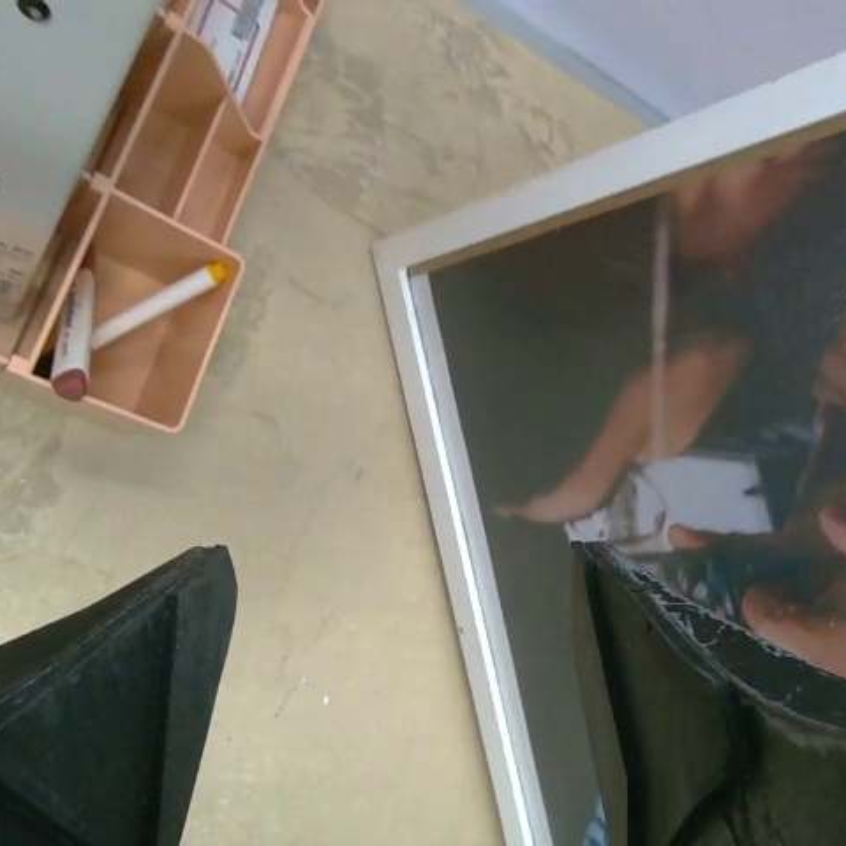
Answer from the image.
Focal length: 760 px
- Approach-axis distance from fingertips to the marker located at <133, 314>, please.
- Still 18.9 centimetres.
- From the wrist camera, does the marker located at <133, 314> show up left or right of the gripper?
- Hmm, left.
